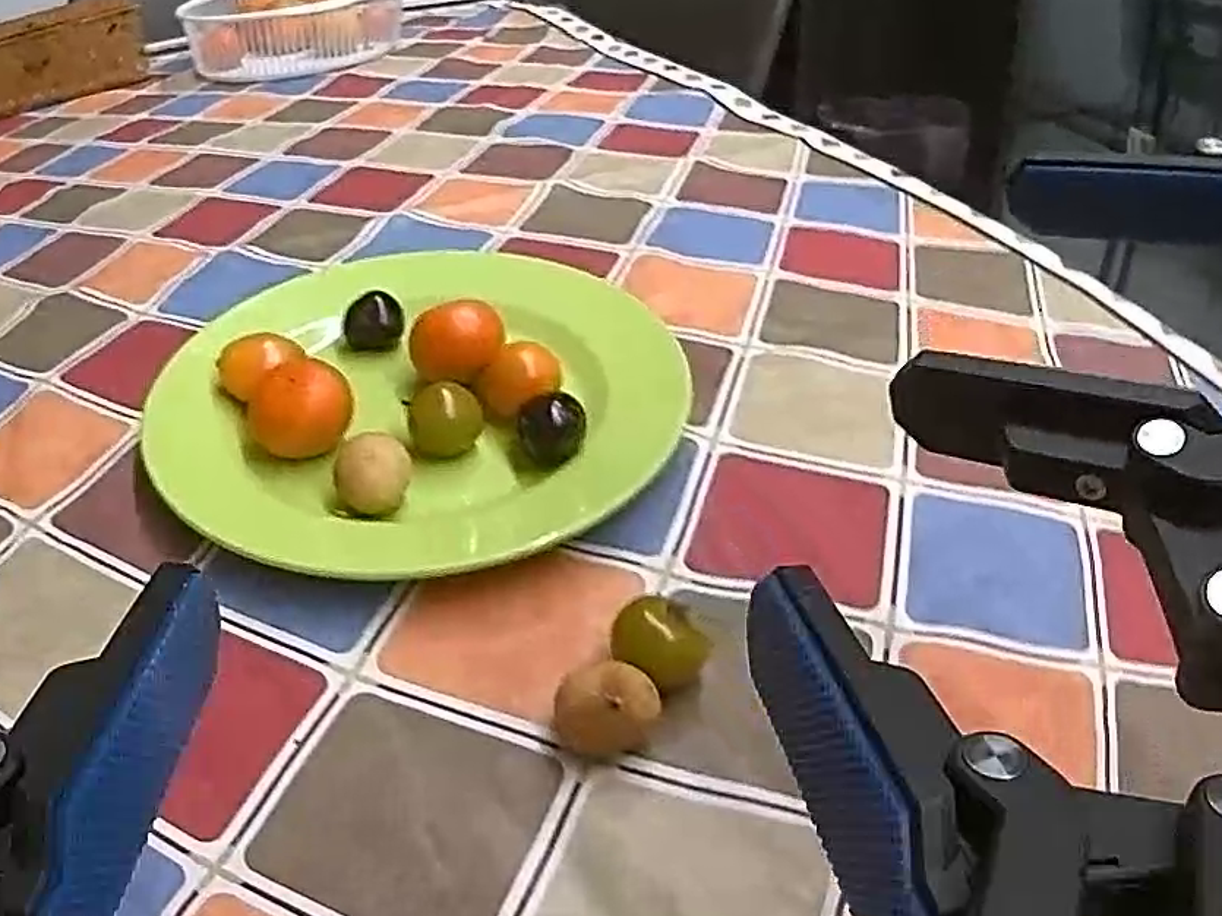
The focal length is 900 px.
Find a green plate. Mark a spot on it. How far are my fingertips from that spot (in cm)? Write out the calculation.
Where the fingertips would meet: pixel (481, 577), depth ≈ 13.1 cm
Green plate: pixel (480, 508), depth ≈ 30.5 cm
Ahead = object depth − fingertip depth = 30.5 − 13.1 = 17.4 cm
Right of the fingertips ≈ -0.1 cm
Down from the fingertips ≈ 2.2 cm
Distance = √(ahead² + right² + down²) = √(17.4² + (-0.1)² + 2.2²) = 17.5 cm
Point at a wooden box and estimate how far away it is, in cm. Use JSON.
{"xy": [66, 51], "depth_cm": 89.5}
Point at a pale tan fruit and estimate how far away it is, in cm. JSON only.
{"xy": [603, 713], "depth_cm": 21.6}
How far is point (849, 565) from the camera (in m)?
0.280
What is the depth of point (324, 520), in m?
0.301
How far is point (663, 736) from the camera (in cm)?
23.0
